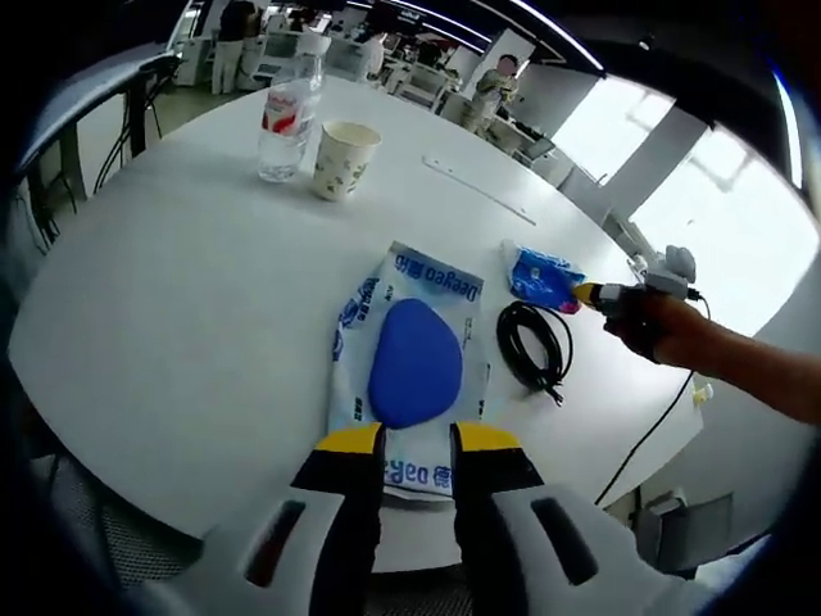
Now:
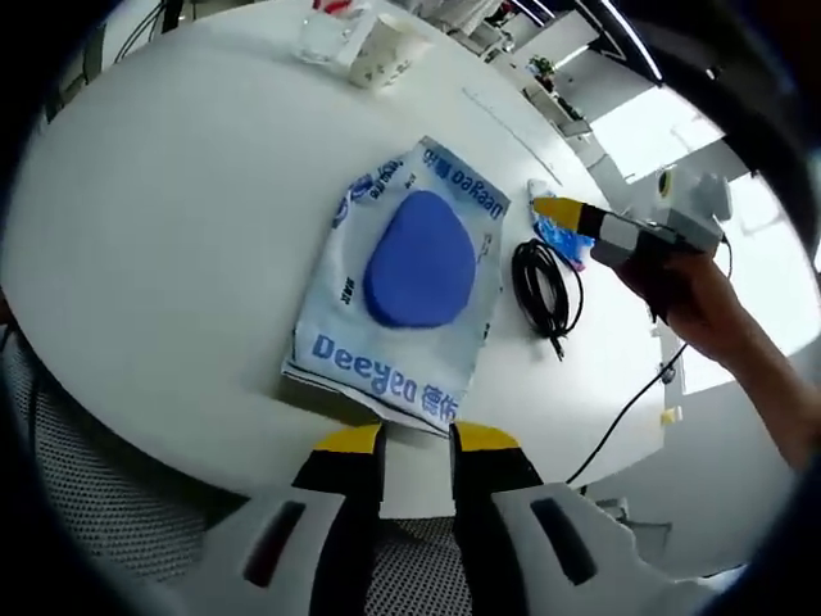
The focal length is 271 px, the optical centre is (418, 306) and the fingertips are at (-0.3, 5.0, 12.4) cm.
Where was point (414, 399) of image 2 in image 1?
[427, 480]
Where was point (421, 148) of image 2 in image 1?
[392, 256]
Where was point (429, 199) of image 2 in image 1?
[409, 305]
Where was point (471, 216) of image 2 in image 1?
[449, 306]
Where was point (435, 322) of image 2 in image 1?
[434, 413]
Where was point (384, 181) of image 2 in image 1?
[366, 303]
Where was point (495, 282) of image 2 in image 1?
[483, 362]
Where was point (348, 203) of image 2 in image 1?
[341, 334]
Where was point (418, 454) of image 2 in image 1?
[430, 516]
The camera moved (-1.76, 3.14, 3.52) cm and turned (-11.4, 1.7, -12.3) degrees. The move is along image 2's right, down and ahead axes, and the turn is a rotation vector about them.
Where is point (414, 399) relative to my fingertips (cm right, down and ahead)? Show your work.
Match in image 1: (427, 480)
Lens distortion: too large to triangulate
Depth ≈ 13.1 cm
Right of the camera ≈ -0.2 cm
Down from the camera ≈ 4.7 cm
Offset = (right, down, depth) - fingertips = (-0.2, 4.7, 13.1) - (-0.3, 5.0, 12.4) = (0.1, -0.3, 0.7) cm
Would the fingertips close on that exact spot? maybe
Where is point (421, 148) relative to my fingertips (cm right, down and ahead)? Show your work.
Match in image 1: (392, 256)
Lens distortion: too large to triangulate
Depth ≈ 19.8 cm
Right of the camera ≈ 0.2 cm
Down from the camera ≈ -13.1 cm
Offset = (right, down, depth) - fingertips = (0.2, -13.1, 19.8) - (-0.3, 5.0, 12.4) = (0.5, -18.1, 7.4) cm
Would the fingertips close on that exact spot? no
